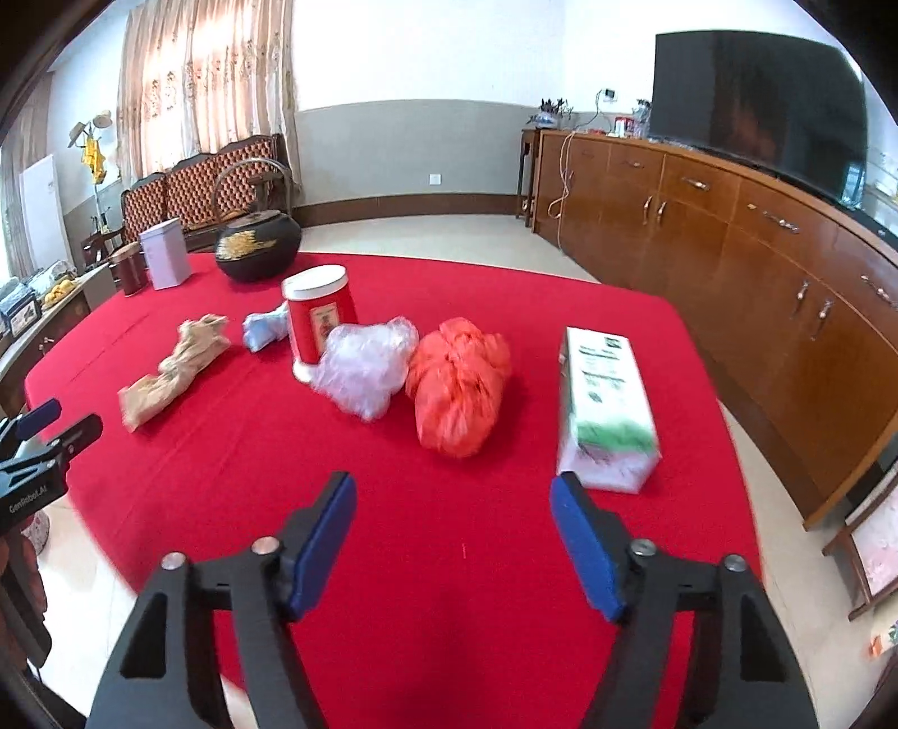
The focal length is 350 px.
Should a rope on the green-white tissue box at column 606, row 404 be pulled leftwards to centre it in the frame?
(A) yes
(B) no
(A)
On which side should I place a label so it sits over the green-white tissue box at column 606, row 404, left or right?
(A) left
(B) right
(B)
